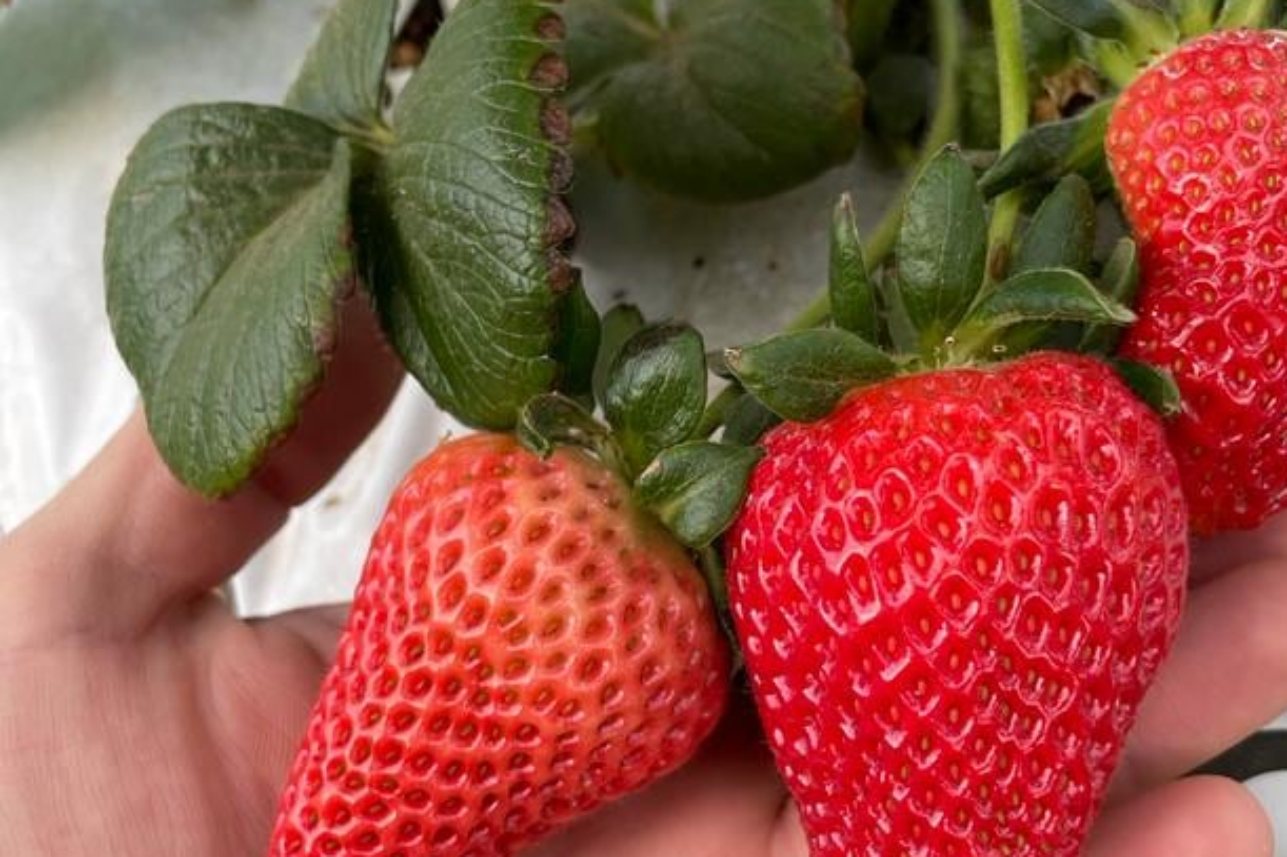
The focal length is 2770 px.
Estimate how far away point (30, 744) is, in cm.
33.3
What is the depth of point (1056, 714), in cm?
27.2
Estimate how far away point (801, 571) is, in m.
0.27
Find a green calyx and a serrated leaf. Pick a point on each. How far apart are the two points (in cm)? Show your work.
Green calyx: pixel (951, 285), depth ~ 27.5 cm
Serrated leaf: pixel (474, 203), depth ~ 28.3 cm
Gap in the image plane ~ 4.9 cm
Depth gap = 28.3 - 27.5 = 0.8 cm
Distance = sqrt(gap in the image plane**2 + depth gap**2) = sqrt(4.9**2 + 0.8**2) = 5.0 cm
